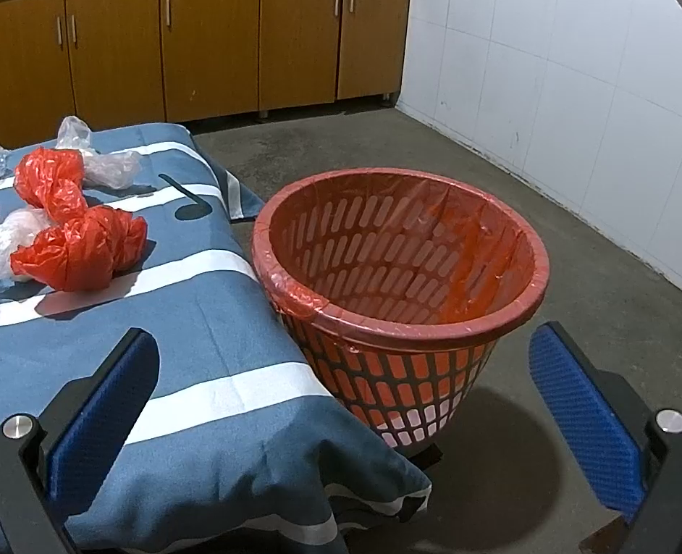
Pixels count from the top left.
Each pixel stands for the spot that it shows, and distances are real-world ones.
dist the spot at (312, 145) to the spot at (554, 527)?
157.4 cm
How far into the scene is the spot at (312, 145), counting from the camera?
About 175.8 cm.
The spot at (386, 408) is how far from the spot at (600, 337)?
Best guess: 84.0 cm.
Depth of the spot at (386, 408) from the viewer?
Maybe 40.2 cm.
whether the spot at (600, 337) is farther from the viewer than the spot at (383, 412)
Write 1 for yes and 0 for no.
1
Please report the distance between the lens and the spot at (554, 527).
Close to 62.7 cm.
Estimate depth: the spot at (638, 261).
Its depth is about 122.8 cm.
